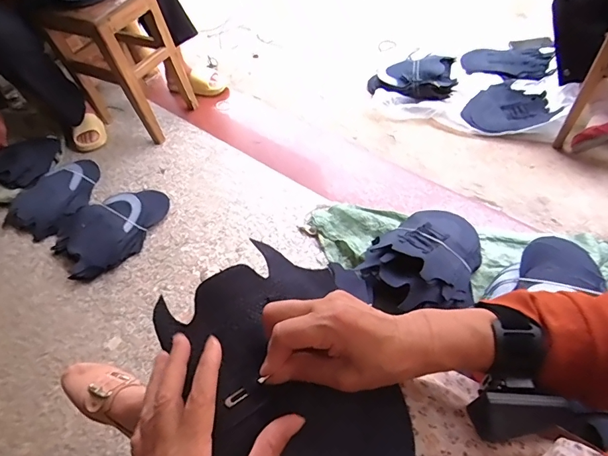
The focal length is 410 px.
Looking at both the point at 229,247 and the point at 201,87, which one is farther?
the point at 201,87

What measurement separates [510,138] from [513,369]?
114.8 cm

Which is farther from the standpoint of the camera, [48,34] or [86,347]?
[48,34]

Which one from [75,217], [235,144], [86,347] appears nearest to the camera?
[86,347]

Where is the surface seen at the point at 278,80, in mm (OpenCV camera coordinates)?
(-96, -564, 1572)

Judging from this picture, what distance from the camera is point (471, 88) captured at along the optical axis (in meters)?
1.444

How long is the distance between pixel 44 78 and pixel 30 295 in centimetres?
66.2

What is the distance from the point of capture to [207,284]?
34.3 centimetres

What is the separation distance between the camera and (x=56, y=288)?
1.070 m

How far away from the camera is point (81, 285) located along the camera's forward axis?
1068 millimetres

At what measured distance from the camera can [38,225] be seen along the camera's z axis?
120.5 centimetres

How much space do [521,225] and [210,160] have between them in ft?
2.991

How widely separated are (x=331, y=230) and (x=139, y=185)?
0.625m

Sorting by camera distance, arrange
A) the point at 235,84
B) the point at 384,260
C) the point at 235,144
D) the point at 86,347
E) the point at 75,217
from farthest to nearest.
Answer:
the point at 235,84 > the point at 235,144 > the point at 75,217 > the point at 86,347 > the point at 384,260

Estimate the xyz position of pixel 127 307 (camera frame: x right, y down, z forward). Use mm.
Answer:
(-430, 195, 1012)

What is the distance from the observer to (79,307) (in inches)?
40.54

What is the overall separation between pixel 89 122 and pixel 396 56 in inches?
46.21

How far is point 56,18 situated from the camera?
118.0cm

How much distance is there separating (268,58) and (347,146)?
0.689m

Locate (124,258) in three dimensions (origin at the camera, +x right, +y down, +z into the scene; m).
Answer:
(-0.475, 0.082, 1.098)

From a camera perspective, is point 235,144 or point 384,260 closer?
point 384,260

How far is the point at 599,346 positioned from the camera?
11.87 inches

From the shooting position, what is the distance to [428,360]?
0.304m
